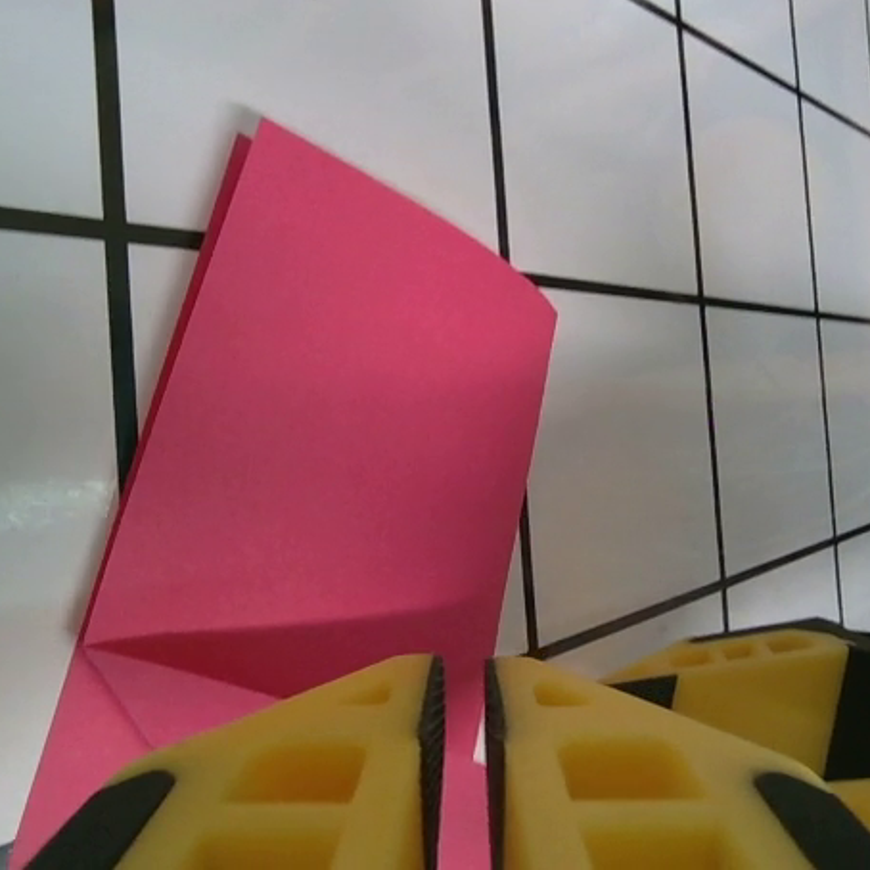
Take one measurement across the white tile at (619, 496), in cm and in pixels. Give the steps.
Physical size ≈ 9.5 cm
Edge pixels: (605, 297), (628, 611)
Size in pixels = √((628 - 605)² + (611 - 297)²) = 315 px
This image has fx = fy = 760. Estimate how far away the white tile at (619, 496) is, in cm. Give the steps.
Depth = focal length × physical size / size in pixels = 760 × 9.5 / 315 = 22.9 cm
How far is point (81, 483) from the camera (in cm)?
12.7
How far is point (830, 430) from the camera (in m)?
0.338
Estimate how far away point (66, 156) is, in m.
0.129
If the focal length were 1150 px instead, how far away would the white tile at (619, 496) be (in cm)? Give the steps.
Depth = focal length × physical size / size in pixels = 1150 × 9.5 / 315 = 34.7 cm
